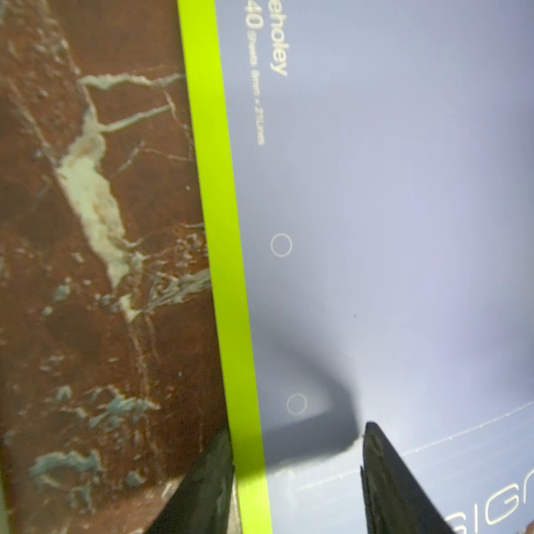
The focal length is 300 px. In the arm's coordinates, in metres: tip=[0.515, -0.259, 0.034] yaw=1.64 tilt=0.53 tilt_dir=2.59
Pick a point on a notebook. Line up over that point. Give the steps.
Notebook: pixel (380, 117)
Going straight down, the gripper lands at: (293, 428)
Error right in the image ≈ 0.027 m
Error up in the image ≈ 0.094 m
Image right, in the arm's axes = (cos(yaw), sin(yaw)) = (cos(1.64), sin(1.64)) = (-0.069, 0.998)
Image up, in the arm's axes = (-sin(yaw), cos(yaw)) = (-0.998, -0.069)
Move = error right · image right + error up · image up = 0.027 · (-0.069, 0.998) + 0.094 · (-0.998, -0.069) = (-0.096, 0.020) m
Goal = tip + move = (0.515, -0.259) + (-0.096, 0.020) = (0.419, -0.239) m
Length of the move = √((-0.096)² + 0.020²) = 0.098 m
Lined up already (within 0.02 m)? 0.098 ≥ 0.02, so no
